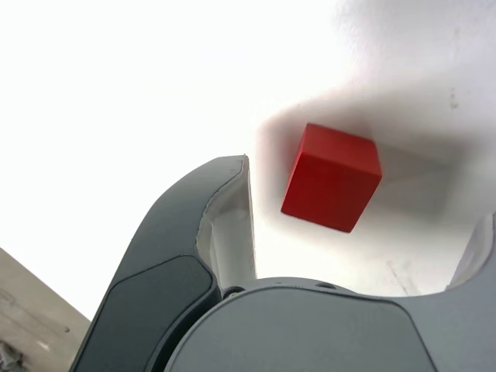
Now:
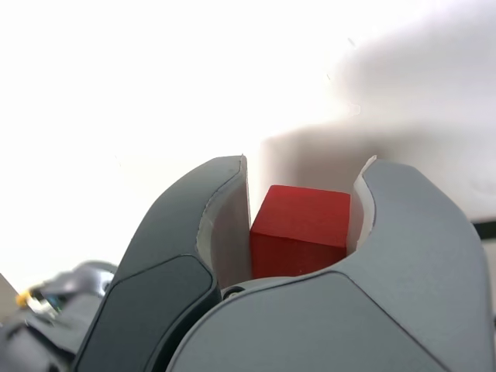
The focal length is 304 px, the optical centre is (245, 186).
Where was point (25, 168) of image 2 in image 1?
[119, 253]
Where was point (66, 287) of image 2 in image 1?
hidden
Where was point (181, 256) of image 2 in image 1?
on the gripper
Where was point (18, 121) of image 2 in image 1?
[109, 216]
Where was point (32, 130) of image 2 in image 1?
[123, 222]
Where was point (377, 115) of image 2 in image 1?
[494, 172]
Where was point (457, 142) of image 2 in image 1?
out of view
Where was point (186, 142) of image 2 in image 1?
[278, 218]
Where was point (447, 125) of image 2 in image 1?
out of view
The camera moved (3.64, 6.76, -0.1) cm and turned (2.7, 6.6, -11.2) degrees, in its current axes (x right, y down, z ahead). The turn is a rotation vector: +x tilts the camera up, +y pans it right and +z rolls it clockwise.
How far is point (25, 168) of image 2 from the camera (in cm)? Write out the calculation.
Same point in image 1: (119, 253)
Lens distortion: small
Corrected for the turn = (119, 253) rotated by (-2.7, -6.6, 11.2) degrees = (61, 241)
Disparity in y = 241 - 168 = 73 px
Pixels from centre = 241 - 186 = 55 px
Depth = (focal length · move down - pixels from centre · move ahead) / disparity = (304 · 6.76 - 55 · (-0.1)) / 73 = (2055.04 - (-5.5)) / 73 = 2060.54 / 73 = 28.2 cm
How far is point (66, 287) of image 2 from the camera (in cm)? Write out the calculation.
Same point in image 1: hidden, so can't triangulate
Depth ≈ 31.0 cm
